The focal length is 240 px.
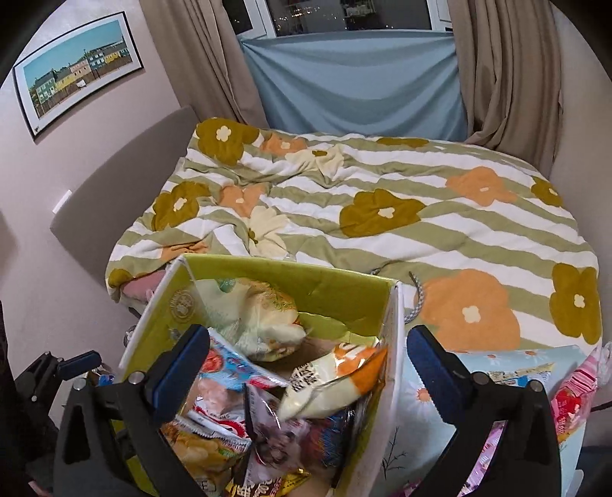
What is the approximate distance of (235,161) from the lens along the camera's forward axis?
0.92 meters

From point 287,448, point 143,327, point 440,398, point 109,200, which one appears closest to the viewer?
point 440,398

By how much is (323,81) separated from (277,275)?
1315 mm

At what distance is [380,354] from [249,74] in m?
1.39

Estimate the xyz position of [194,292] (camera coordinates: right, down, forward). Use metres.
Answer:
(-0.148, 0.042, 0.285)

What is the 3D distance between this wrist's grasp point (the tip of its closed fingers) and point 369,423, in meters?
0.10

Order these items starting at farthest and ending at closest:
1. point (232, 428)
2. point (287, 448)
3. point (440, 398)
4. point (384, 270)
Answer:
1. point (384, 270)
2. point (232, 428)
3. point (287, 448)
4. point (440, 398)

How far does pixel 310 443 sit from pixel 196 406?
0.13m

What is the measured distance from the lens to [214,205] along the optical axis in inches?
33.31

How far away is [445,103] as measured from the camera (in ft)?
3.00

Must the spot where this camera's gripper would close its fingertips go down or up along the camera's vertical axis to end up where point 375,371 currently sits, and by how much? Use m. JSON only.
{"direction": "down", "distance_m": 0.057}

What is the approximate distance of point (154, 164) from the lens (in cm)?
97.0

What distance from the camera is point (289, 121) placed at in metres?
1.31

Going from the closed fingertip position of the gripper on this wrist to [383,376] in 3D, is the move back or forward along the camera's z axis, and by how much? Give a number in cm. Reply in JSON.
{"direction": "forward", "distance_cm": 3.7}

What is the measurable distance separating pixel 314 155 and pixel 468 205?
609 millimetres

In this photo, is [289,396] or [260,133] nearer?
[289,396]

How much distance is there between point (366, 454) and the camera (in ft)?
0.39

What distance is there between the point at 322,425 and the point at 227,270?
192 mm

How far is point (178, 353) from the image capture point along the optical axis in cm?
8.0

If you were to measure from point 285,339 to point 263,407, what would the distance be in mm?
71

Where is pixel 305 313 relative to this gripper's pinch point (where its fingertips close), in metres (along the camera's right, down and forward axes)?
(-0.002, 0.026, 0.146)

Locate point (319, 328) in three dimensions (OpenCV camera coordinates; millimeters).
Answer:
(16, 82, 276)

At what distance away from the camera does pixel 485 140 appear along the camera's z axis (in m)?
0.80

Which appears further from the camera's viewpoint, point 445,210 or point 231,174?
point 231,174

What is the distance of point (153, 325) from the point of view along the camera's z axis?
8.87 inches

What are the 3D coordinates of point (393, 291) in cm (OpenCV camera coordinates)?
(7.5, 2.7, 19.1)

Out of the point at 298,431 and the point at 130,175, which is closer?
the point at 298,431
